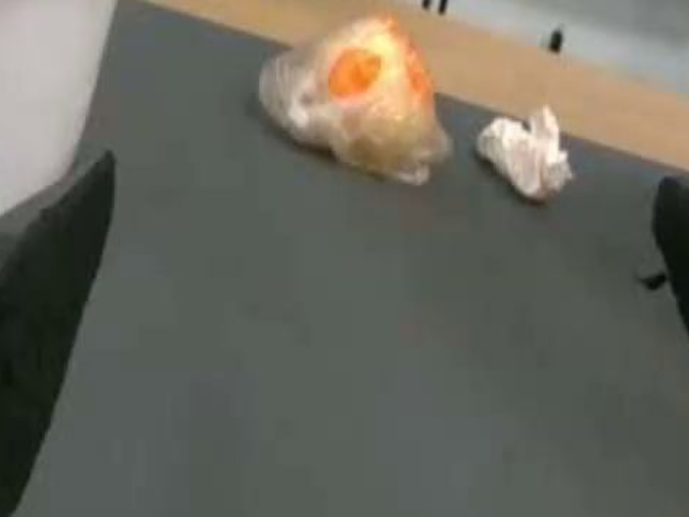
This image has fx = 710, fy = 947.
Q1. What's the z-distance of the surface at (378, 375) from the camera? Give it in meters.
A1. 0.263 m

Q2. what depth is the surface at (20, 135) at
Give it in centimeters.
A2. 23.7 cm

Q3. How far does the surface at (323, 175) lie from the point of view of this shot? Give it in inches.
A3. 14.6 in

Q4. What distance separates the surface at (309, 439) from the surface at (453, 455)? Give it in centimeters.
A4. 5.1 cm

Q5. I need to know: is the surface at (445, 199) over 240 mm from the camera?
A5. yes

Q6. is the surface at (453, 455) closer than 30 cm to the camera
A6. yes

